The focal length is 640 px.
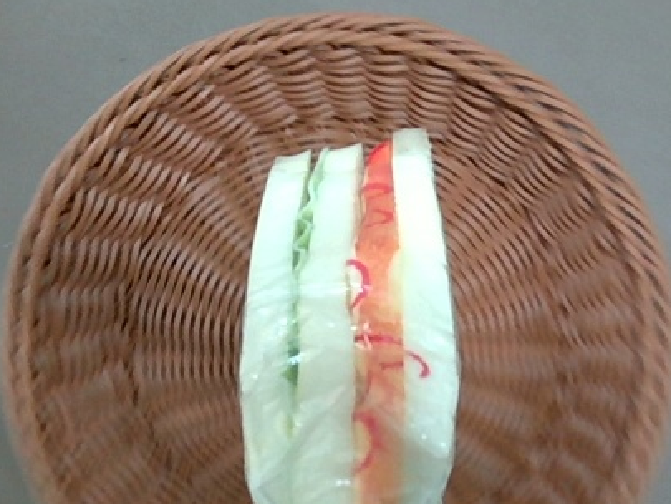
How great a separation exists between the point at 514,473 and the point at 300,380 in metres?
0.21

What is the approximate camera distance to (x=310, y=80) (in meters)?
0.29

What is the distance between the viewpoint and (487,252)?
1.006 feet

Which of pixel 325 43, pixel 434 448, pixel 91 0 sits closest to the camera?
pixel 434 448

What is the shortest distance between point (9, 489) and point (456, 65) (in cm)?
30.9

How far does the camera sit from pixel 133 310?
0.33 metres

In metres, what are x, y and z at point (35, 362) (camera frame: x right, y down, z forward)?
(-0.131, 0.049, 0.293)

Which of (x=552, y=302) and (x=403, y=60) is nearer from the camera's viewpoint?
(x=403, y=60)

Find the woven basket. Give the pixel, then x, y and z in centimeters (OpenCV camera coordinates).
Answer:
(113,300), at (-10.7, 2.4, 32.2)

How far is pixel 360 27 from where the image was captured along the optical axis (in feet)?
0.89

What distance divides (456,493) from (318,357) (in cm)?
20.9

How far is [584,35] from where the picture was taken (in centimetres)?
31.9

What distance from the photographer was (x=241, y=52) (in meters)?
0.27

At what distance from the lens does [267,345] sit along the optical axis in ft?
0.47

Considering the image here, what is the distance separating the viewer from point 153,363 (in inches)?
12.86

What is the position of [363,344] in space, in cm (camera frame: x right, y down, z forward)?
(0.6, 2.0, 14.0)

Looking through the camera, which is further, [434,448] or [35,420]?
[35,420]
